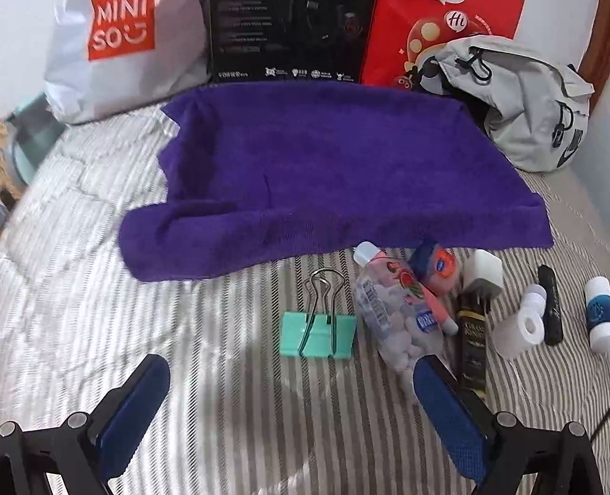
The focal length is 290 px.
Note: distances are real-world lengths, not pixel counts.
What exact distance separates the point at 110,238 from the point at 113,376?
0.114 metres

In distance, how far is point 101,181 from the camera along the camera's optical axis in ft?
0.791

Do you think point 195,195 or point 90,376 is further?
point 195,195

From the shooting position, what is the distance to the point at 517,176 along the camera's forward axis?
0.250 metres

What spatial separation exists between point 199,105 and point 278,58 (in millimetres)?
157

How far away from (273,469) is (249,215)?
0.485 ft

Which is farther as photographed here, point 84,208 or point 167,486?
point 84,208

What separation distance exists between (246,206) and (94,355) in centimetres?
15.5

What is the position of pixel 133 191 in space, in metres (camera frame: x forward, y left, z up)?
(0.233, 0.156, 0.055)

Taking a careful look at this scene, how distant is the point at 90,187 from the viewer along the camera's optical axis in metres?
0.236

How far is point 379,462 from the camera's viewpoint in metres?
0.128

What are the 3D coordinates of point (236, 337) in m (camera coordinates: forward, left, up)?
(0.167, 0.041, -0.054)

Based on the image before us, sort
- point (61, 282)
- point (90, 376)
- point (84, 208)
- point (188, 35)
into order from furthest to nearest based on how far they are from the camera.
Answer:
point (188, 35), point (84, 208), point (61, 282), point (90, 376)

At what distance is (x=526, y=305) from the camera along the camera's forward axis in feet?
0.604

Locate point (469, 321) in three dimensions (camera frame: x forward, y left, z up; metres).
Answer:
(0.177, -0.116, -0.049)

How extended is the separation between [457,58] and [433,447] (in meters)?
0.407

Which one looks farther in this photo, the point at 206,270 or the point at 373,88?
the point at 373,88

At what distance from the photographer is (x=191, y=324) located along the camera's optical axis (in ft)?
0.554

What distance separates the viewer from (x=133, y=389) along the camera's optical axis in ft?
0.237

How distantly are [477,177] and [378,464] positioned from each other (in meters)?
0.300

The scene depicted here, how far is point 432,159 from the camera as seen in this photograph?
0.289 metres

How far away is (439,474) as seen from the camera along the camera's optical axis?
0.402 feet

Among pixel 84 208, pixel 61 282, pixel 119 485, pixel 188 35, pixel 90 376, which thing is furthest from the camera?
pixel 188 35
